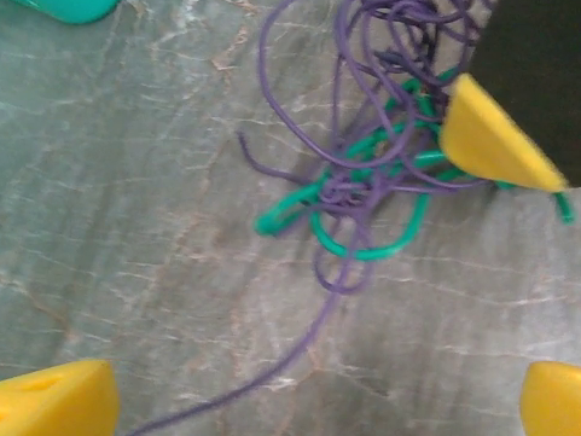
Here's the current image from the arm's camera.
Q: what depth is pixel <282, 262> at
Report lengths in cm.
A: about 15.5 cm
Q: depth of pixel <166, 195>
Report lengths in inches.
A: about 6.7 in
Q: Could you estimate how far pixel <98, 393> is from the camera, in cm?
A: about 9.0 cm
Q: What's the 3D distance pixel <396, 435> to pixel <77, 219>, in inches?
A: about 5.0 in
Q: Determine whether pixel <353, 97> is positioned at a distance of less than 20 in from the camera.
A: yes
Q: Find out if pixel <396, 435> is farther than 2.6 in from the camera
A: yes
